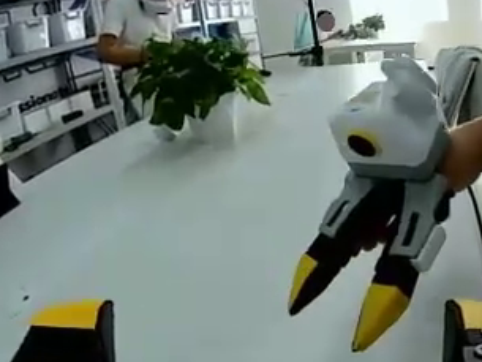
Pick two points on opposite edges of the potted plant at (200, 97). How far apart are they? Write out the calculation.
True size ≈ 26.3 cm
Edges: (200, 40), (200, 138)
Apparent size = 138 − 40 = 98 px
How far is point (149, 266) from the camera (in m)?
0.423
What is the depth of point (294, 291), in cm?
24.2
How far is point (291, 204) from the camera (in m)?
0.535
